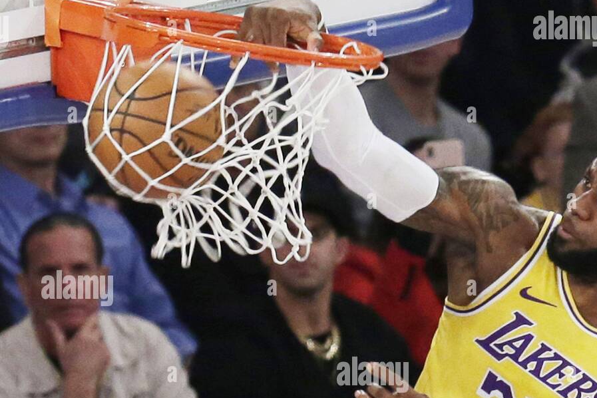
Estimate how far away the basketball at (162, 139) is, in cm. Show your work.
Opposite edges: (154, 61), (154, 201)
True size ≈ 28.8 cm
Apparent size = 201 - 61 = 140 px
Focal length ≈ 2950 px
Distance = focal length · true size / apparent size = 2950 · 28.8 / 140 = 606.9 cm
